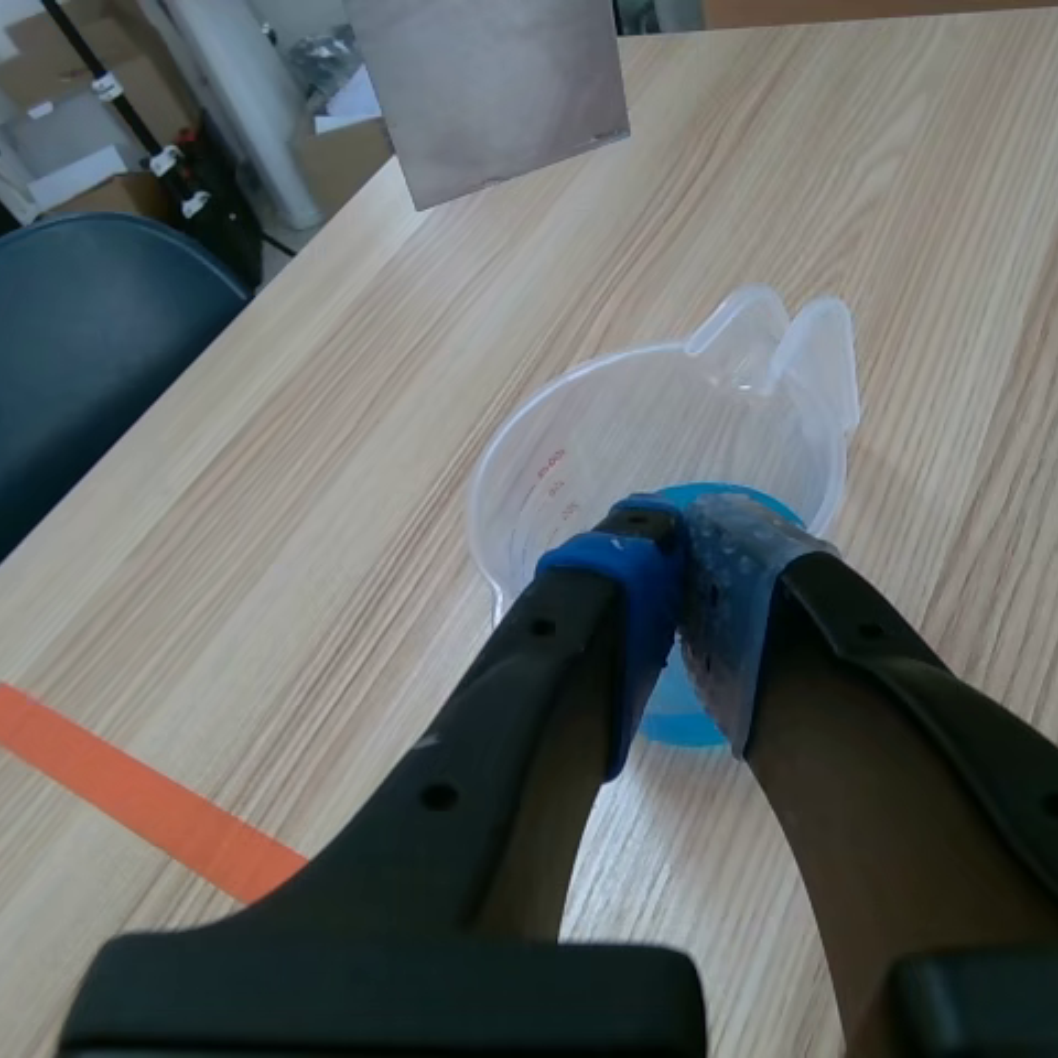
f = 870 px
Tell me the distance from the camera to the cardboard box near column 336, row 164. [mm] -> About 1968 millimeters
